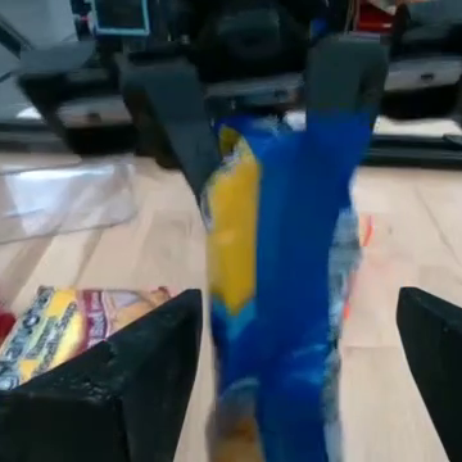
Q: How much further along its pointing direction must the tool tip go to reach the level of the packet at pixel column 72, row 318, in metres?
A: 0.160 m
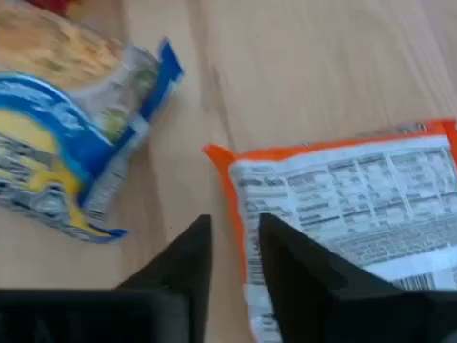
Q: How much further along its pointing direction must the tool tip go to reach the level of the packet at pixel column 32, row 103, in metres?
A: 0.055 m
